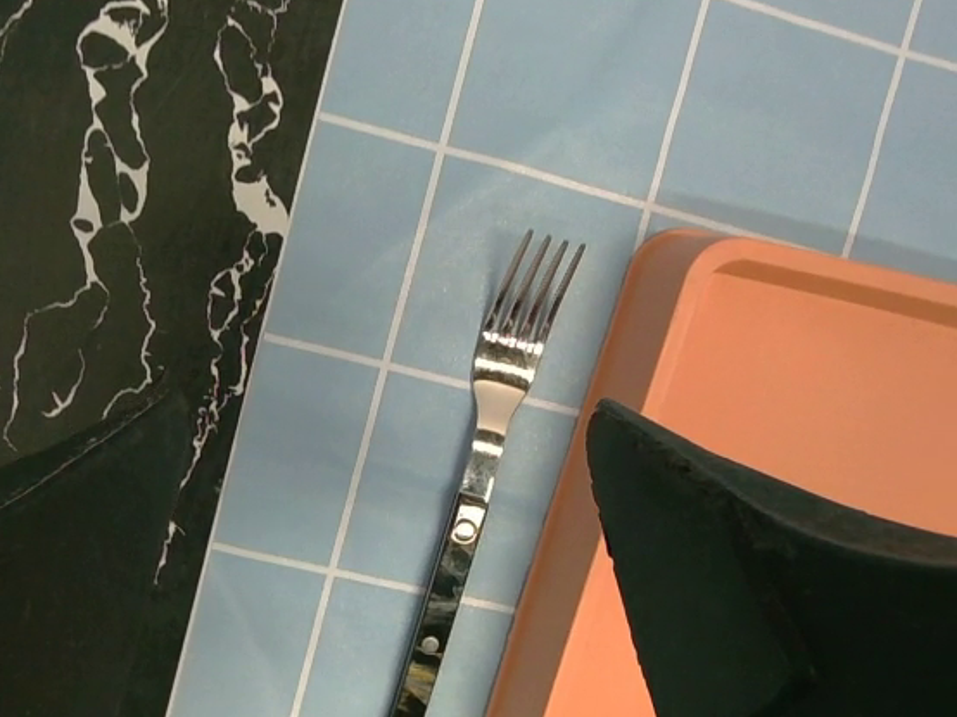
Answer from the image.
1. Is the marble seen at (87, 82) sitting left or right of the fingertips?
Looks like left.
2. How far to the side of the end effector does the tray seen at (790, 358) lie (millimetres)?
It comes to 147 millimetres right.
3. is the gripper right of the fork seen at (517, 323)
no
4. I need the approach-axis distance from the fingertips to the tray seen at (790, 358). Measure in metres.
Looks like 0.07 metres.
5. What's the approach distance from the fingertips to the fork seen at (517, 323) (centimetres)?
8 centimetres in the pointing direction.
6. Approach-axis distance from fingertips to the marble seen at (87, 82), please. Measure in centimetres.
14 centimetres along the approach axis.
